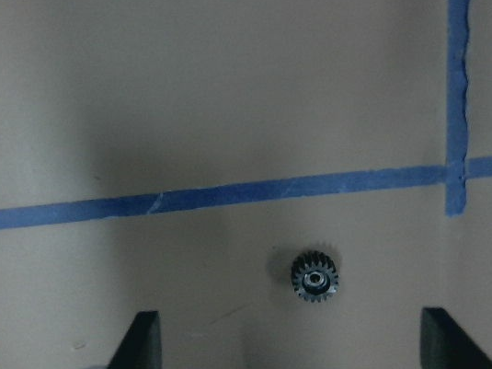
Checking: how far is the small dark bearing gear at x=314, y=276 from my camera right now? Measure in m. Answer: Roughly 0.206 m.
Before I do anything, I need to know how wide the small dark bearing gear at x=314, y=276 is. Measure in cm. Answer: Roughly 2.2 cm.
